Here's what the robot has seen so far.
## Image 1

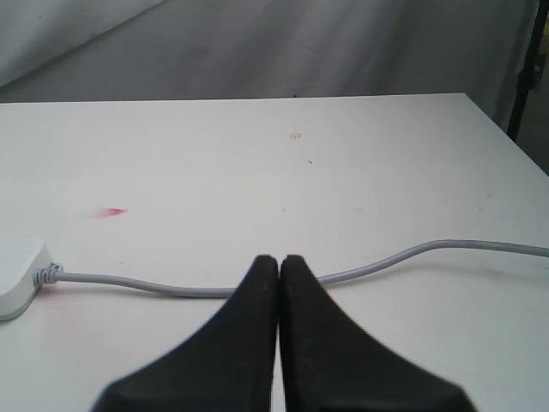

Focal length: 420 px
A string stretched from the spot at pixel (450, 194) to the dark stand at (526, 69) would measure 0.599 metres.
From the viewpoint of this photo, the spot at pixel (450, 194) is 0.458 metres away.
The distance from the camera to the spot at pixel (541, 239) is 0.402 metres.
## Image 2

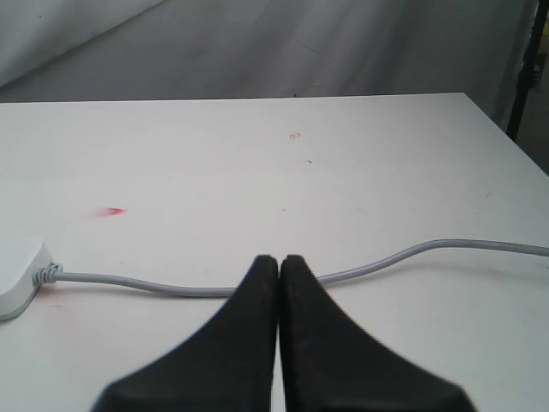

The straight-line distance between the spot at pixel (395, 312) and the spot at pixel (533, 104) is 0.790 metres.
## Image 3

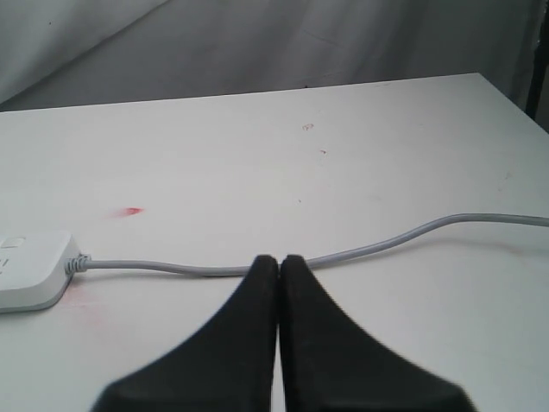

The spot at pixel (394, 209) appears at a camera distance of 0.416 metres.
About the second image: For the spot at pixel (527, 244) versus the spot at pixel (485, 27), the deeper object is the spot at pixel (485, 27).
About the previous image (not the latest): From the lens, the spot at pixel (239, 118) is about 0.612 metres away.
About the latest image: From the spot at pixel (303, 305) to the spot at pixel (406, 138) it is 0.471 metres.
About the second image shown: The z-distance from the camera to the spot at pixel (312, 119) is 0.608 metres.
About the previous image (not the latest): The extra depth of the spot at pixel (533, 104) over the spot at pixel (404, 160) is 0.392 metres.
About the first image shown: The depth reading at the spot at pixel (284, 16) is 0.856 metres.
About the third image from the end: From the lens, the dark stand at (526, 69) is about 0.878 metres away.
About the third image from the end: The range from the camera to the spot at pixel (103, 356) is 0.305 metres.
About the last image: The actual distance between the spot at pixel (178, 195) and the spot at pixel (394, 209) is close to 0.225 metres.
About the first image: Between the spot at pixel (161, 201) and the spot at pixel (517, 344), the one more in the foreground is the spot at pixel (517, 344).
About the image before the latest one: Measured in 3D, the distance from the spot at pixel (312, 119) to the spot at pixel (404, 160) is 0.154 metres.
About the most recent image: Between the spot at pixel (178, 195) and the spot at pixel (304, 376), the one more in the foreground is the spot at pixel (304, 376).
